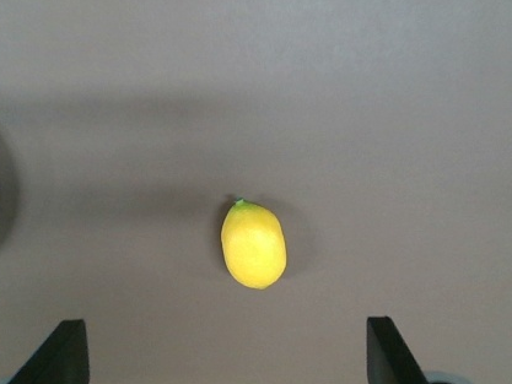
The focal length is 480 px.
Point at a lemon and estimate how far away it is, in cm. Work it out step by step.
Position in the image: (252, 236)
Edge pixels: (253, 204), (253, 287)
Size in the image = 287 - 204 = 83 px
Physical size ≈ 7.9 cm
Distance = focal length * physical size / size in the image = 480 * 7.9 / 83 = 45.7 cm
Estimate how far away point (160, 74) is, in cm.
46.2
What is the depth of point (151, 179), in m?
0.482
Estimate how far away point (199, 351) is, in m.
0.518
